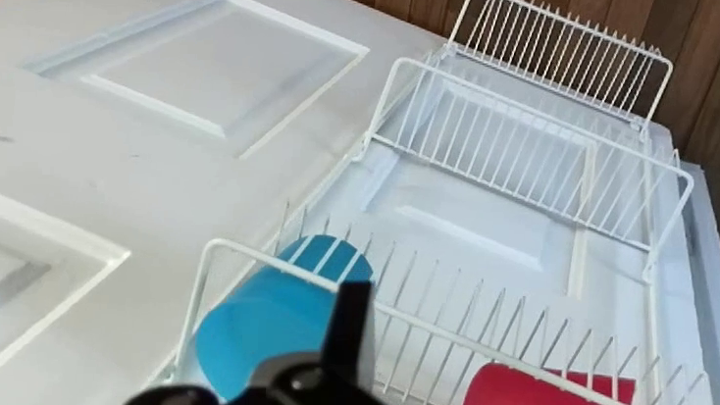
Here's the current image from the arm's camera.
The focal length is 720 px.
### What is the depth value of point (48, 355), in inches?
The depth is 17 in.

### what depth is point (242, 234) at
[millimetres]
About 562 mm.

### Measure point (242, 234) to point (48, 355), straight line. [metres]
Estimated: 0.17 m.

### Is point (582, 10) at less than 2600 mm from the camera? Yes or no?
yes

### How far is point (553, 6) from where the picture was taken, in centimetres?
About 106 cm from the camera.

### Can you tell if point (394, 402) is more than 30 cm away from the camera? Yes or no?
yes

